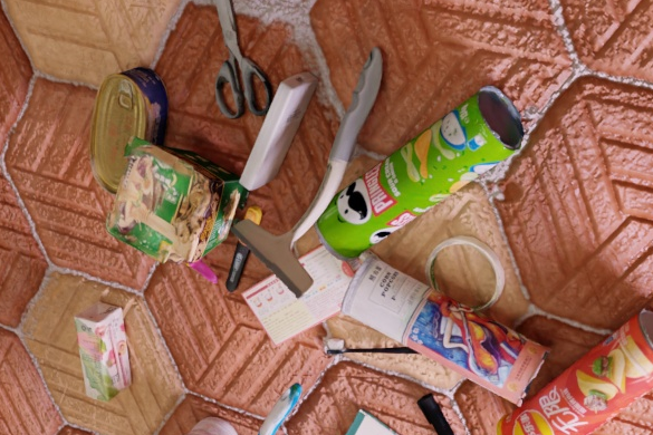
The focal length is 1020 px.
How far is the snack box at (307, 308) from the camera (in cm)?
117.9
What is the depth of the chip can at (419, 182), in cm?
103.0
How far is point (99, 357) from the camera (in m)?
1.330
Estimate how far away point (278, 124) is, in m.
1.077
